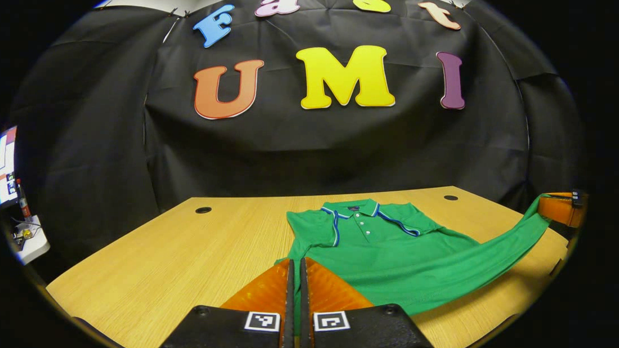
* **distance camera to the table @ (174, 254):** 26 centimeters
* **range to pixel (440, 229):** 30 centimeters
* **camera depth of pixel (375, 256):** 27 centimeters
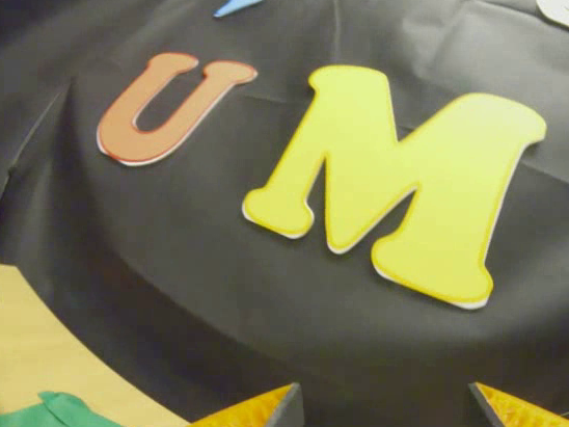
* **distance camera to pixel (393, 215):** 39 centimeters
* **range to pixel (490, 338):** 30 centimeters
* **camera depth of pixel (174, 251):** 49 centimeters
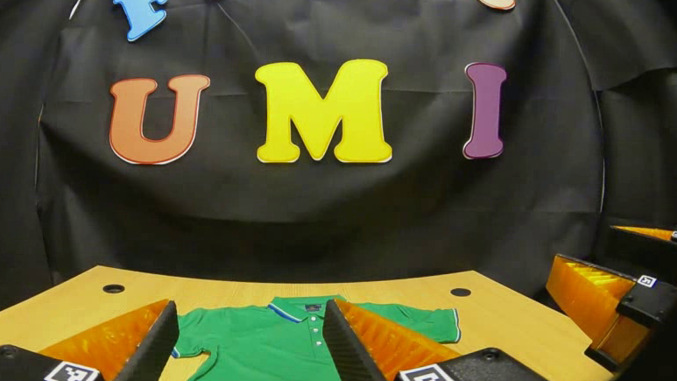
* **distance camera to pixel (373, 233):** 71 centimeters
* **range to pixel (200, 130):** 62 centimeters
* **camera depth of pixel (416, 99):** 64 centimeters
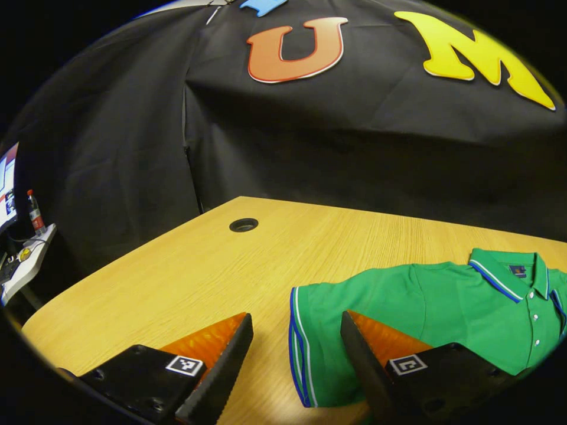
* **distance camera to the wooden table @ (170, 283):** 20 centimeters
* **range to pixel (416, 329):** 10 centimeters
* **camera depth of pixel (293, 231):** 30 centimeters
